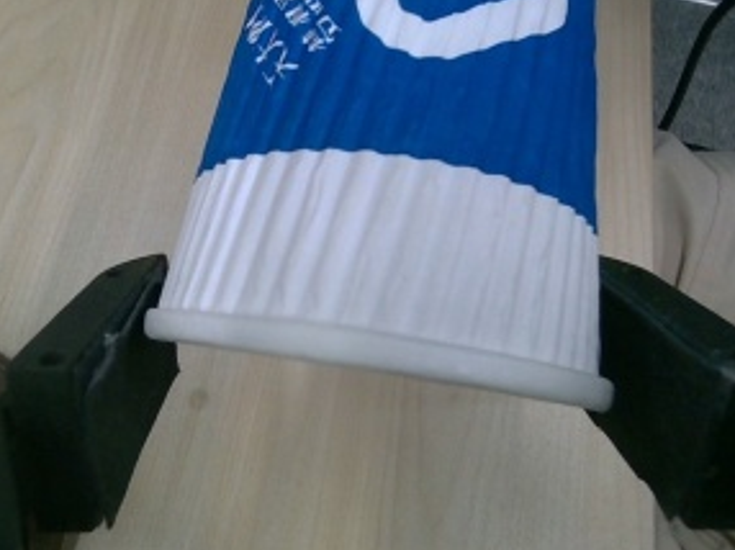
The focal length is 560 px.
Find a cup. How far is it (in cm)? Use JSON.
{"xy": [386, 245], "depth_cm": 5.6}
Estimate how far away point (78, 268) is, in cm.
18.6
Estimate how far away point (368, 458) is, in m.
0.176
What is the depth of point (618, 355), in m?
0.075
